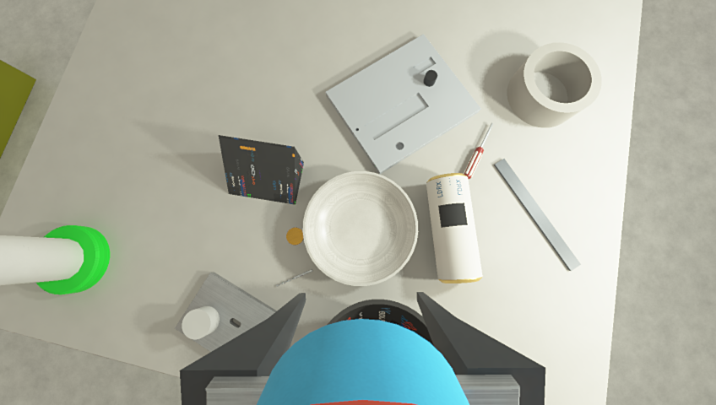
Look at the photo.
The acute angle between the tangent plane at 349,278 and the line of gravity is 38°.
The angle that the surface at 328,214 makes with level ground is 28°.
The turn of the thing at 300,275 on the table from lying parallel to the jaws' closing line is 23°.
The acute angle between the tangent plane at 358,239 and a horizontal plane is 0°.
